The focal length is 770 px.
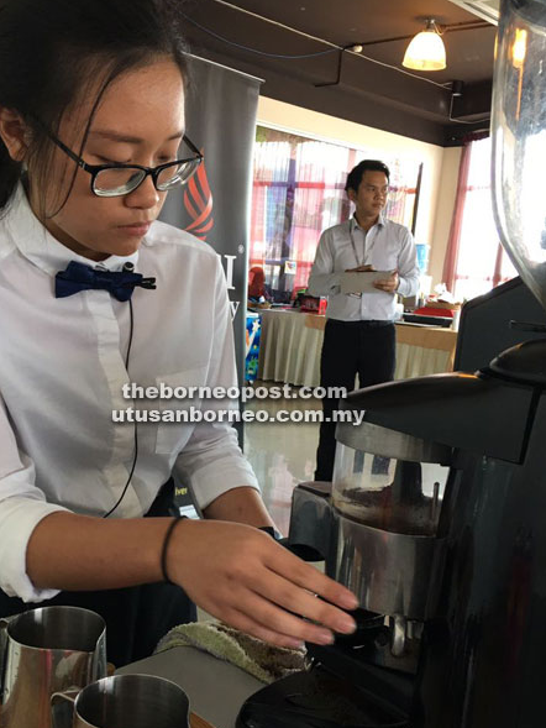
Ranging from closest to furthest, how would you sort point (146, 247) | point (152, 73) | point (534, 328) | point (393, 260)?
point (534, 328), point (152, 73), point (146, 247), point (393, 260)

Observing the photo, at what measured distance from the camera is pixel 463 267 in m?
9.15

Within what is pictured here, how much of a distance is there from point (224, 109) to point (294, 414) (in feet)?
9.38

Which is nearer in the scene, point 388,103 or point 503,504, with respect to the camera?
point 503,504

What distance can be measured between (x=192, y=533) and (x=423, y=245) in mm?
8826

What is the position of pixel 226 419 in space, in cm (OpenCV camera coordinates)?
(-7, 9, 117)

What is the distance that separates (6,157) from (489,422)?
2.49ft

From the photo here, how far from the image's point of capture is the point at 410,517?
62 centimetres

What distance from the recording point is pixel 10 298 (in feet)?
3.10

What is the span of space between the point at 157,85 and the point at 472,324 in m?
0.45

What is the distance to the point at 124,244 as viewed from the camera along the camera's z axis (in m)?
0.93

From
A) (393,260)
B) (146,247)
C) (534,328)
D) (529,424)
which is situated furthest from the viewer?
(393,260)

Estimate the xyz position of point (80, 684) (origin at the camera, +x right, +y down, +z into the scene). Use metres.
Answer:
(-0.15, 0.25, 0.58)

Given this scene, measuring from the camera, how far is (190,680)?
2.54 ft

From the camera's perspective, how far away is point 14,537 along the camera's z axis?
70 centimetres

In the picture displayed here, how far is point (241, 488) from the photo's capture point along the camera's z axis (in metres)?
1.07

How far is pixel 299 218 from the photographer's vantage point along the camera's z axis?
335 inches

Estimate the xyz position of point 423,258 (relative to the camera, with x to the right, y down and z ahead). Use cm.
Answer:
(173, -121, 909)

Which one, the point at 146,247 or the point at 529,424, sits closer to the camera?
the point at 529,424

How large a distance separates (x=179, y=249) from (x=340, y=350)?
10.6 feet

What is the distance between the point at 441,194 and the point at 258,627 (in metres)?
9.08

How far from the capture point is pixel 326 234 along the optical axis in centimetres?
462

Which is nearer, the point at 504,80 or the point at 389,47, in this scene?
the point at 504,80
